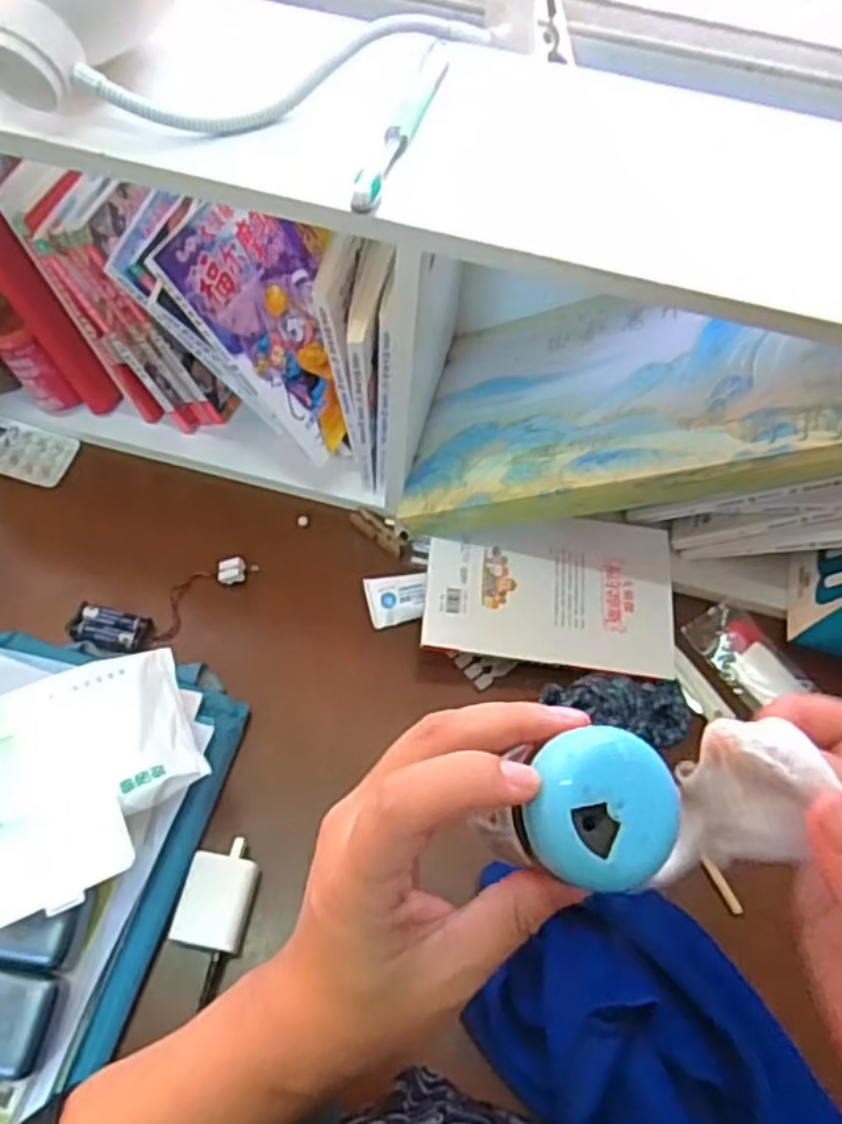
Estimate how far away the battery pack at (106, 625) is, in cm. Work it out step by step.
Edges: (69, 622), (153, 641)
Actual span across the line of sight ≈ 7.1 cm
Span in the image = √((153 − 69)² + (641 − 622)²) = 86 px
Focal length ≈ 810 px
Depth = focal length × actual span / span in the image = 810 × 7.1 / 86 = 66.9 cm
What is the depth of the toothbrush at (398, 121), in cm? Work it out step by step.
Edges: (443, 48), (354, 212)
Actual span across the line of sight ≈ 11.9 cm
Span in the image = √((443 − 354)² + (212 − 48)²) = 187 px
Depth = focal length × actual span / span in the image = 810 × 11.9 / 187 = 51.5 cm
